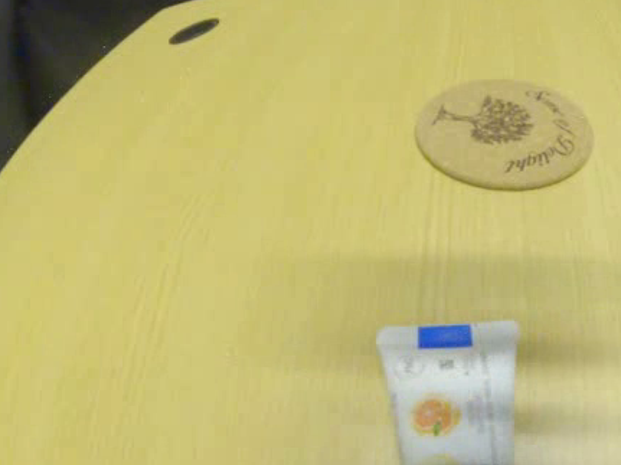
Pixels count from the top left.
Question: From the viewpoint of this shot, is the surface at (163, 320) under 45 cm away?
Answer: yes

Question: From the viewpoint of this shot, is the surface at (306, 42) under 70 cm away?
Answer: yes

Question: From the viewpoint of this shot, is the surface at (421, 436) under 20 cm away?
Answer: yes

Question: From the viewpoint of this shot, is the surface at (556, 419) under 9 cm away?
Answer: no

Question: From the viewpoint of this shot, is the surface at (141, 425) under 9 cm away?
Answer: no

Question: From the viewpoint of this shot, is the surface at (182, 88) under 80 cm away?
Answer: yes

